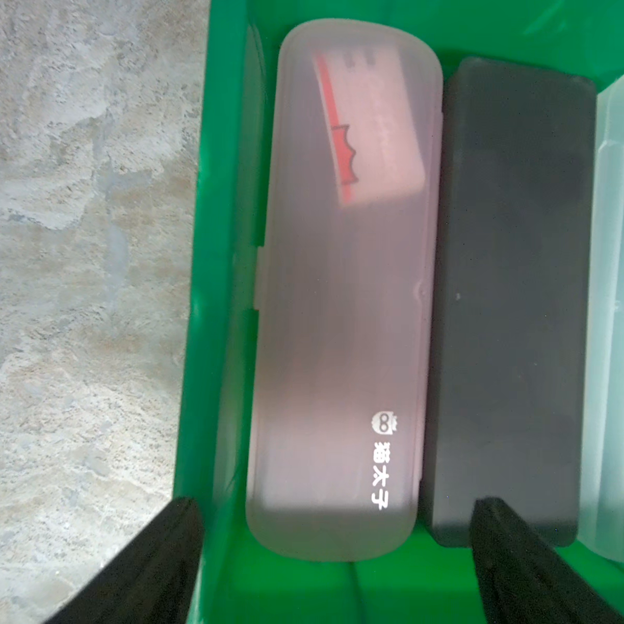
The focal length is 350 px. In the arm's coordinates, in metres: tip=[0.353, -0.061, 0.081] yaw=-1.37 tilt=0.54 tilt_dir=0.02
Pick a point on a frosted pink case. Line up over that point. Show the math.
Frosted pink case: pixel (340, 297)
Where the gripper would land: (325, 453)
Error right in the picture ≈ 0.005 m
Error up in the picture ≈ 0.060 m
Picture right, in the arm's axes = (cos(yaw), sin(yaw)) = (cos(-1.37), sin(-1.37)) = (0.199, -0.980)
Picture up, in the arm's axes = (-sin(yaw), cos(yaw)) = (0.980, 0.199)
Move = error right × picture right + error up × picture up = 0.005 × (0.199, -0.980) + 0.060 × (0.980, 0.199) = (0.060, 0.007) m
Target = tip + move = (0.353, -0.061) + (0.060, 0.007) = (0.413, -0.054) m
Distance to move = √(0.060² + 0.007²) = 0.060 m
Lined up already (within 0.02 m)? 0.060 ≥ 0.02, so no
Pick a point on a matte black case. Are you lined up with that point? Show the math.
Matte black case: pixel (514, 297)
Where the gripper would land: (325, 453)
Error right in the picture ≈ 0.080 m
Error up in the picture ≈ 0.060 m
Picture right, in the arm's axes = (cos(yaw), sin(yaw)) = (cos(-1.37), sin(-1.37)) = (0.199, -0.980)
Picture up, in the arm's axes = (-sin(yaw), cos(yaw)) = (0.980, 0.199)
Move = error right × picture right + error up × picture up = 0.080 × (0.199, -0.980) + 0.060 × (0.980, 0.199) = (0.075, -0.066) m
Target = tip + move = (0.353, -0.061) + (0.075, -0.066) = (0.428, -0.127) m
Distance to move = √(0.075² + (-0.066)²) = 0.100 m
Lined up (within 0.02 m)? 0.100 ≥ 0.02, so no
